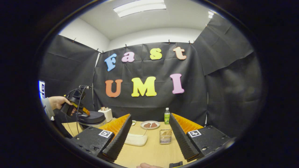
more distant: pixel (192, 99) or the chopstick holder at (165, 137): pixel (192, 99)
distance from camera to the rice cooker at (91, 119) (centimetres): 29.8
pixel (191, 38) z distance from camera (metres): 1.310
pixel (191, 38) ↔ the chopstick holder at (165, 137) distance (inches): 86.7
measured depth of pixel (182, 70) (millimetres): 956
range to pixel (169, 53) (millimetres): 1066
